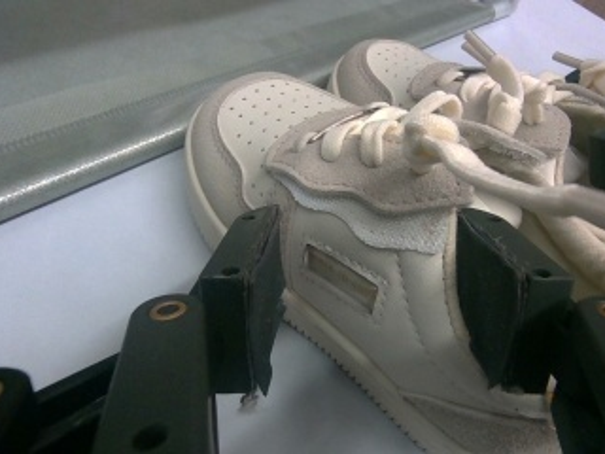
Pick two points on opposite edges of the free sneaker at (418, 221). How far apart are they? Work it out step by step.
Actual size ~ 7.6 cm
Edges: (342, 363), (470, 126)
Size in the image = sqrt((470 - 342)**2 + (363 - 126)**2) = 269 px
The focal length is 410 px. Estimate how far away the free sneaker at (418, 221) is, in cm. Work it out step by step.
Distance = focal length * actual size / size in the image = 410 * 7.6 / 269 = 11.6 cm
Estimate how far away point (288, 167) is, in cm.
10.3
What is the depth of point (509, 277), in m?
0.07
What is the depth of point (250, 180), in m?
0.12
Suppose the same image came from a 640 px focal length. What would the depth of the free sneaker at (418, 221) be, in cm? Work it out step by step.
Distance = focal length * actual size / size in the image = 640 * 7.6 / 269 = 18.1 cm
